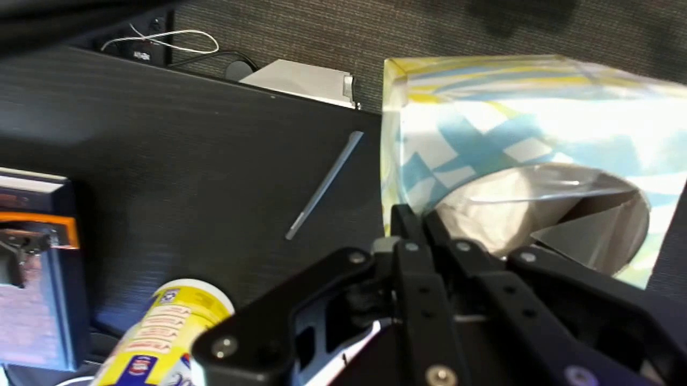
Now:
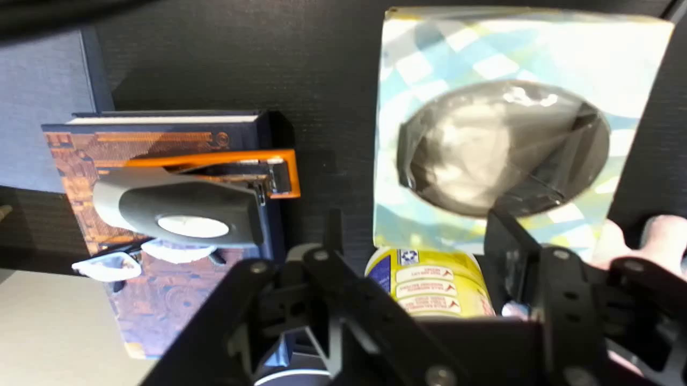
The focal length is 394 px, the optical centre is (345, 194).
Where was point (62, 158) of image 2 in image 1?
out of view
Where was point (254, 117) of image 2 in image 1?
[55, 187]
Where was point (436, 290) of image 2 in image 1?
[167, 324]
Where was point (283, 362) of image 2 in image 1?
[71, 368]
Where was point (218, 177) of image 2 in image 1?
[12, 230]
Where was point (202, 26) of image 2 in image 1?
[29, 115]
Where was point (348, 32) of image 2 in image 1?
[137, 140]
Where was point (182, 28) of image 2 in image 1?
[14, 114]
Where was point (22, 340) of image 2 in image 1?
out of view
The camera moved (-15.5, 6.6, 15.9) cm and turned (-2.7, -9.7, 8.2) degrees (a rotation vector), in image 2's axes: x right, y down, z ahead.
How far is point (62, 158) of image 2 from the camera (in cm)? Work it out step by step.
In image 1: out of view, so can't triangulate
Estimated depth ≈ 29.3 cm
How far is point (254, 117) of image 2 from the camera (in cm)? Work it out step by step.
In image 1: (55, 187)
Lens distortion: small
With the camera's turn undone = (55, 187) rotated by (2.7, 9.7, -8.2) degrees = (148, 203)
Shift in x = 148 − 254 = -106 px
Pixels from centre = 148 − 345 = -197 px
Depth = (focal length × move right − pixels from centre × move ahead) ÷ shift = (394 × (-15.5) − (-197) × 15.9) ÷ (-106) = (-6107 − (-3132.3)) ÷ (-106) = -2974.7 ÷ (-106) = 28.1 cm
